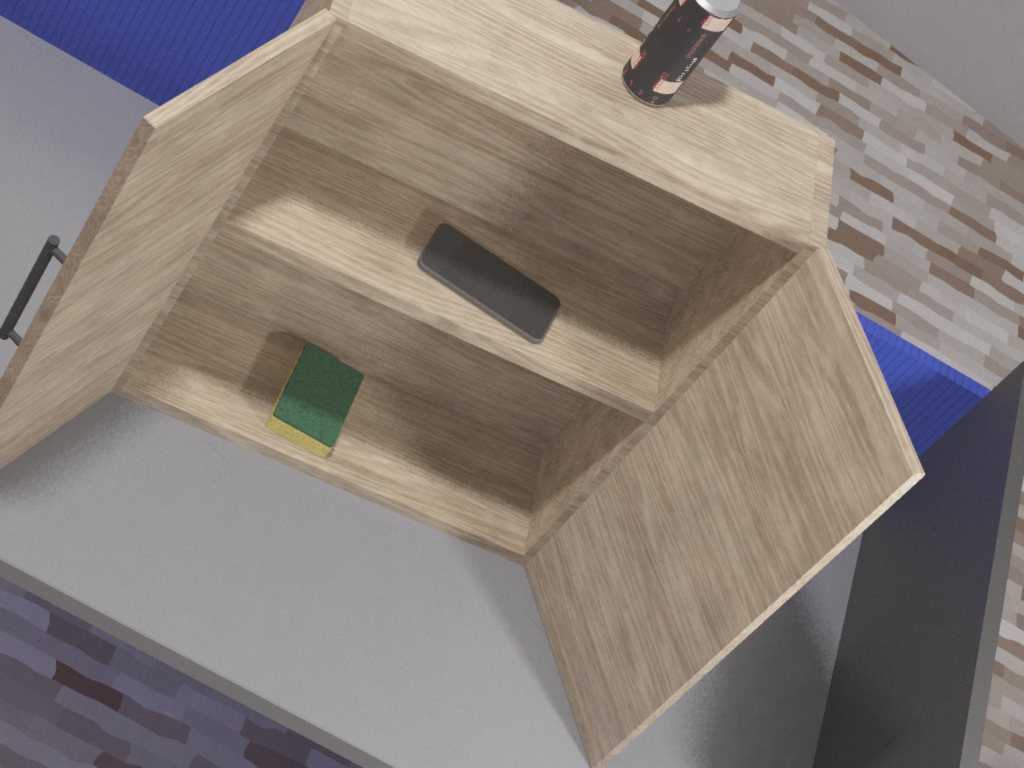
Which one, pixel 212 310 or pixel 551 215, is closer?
pixel 551 215

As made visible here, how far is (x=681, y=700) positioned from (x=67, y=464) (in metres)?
0.721

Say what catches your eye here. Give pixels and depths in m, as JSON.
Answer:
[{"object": "sponge", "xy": [315, 400], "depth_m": 2.621}, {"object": "can", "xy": [676, 47], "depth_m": 2.193}]

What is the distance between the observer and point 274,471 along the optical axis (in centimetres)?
260.1

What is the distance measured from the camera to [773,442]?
230.7 cm

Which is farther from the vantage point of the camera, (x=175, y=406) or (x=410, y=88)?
(x=175, y=406)

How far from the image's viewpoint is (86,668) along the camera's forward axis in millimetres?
3398

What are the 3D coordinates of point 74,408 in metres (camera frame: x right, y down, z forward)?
(-0.448, 0.025, 2.490)

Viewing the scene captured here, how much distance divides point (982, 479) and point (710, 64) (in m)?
2.223

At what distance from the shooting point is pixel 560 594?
103.19 inches

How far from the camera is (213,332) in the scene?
8.679 ft

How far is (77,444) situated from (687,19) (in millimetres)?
791

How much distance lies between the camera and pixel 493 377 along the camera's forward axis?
2685 mm

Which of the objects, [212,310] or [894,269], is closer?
[212,310]

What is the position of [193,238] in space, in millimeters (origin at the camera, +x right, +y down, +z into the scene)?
(-305, -139, 2331)

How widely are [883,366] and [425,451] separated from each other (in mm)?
568

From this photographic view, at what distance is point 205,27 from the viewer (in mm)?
2768

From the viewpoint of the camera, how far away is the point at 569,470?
104.05 inches
